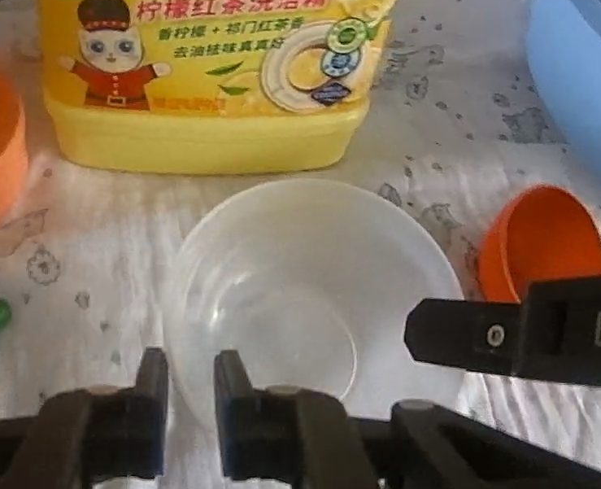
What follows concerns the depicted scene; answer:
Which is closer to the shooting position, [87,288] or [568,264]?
[87,288]

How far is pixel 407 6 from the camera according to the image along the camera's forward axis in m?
0.36

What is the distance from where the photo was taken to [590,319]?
4.02 inches

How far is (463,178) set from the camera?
309 mm

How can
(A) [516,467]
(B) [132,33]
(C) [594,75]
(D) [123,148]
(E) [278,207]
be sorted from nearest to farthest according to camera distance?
(A) [516,467], (E) [278,207], (B) [132,33], (D) [123,148], (C) [594,75]

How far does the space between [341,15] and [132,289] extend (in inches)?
5.46

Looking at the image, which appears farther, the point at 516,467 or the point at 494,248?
the point at 494,248

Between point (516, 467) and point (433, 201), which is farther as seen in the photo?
point (433, 201)

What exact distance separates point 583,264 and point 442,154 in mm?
96

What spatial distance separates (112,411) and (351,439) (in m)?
0.04

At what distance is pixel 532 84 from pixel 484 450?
13.26 inches

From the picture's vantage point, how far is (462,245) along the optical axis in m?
0.28

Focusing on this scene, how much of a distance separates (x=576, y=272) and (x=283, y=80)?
0.529 ft

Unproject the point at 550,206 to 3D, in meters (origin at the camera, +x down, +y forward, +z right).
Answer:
(-0.016, 0.263, 0.117)

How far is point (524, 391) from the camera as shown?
0.25 m

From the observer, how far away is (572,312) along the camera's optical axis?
0.348 feet

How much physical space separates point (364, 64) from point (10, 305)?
0.18m

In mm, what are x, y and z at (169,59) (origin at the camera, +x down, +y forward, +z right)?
(-72, 225, -50)

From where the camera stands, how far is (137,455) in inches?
3.90

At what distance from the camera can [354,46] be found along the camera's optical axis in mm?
241

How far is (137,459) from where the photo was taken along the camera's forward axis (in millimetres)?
99

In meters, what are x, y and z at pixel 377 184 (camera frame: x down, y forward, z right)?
(-0.029, 0.298, 0.039)

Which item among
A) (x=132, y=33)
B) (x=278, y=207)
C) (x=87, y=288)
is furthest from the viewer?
(x=87, y=288)
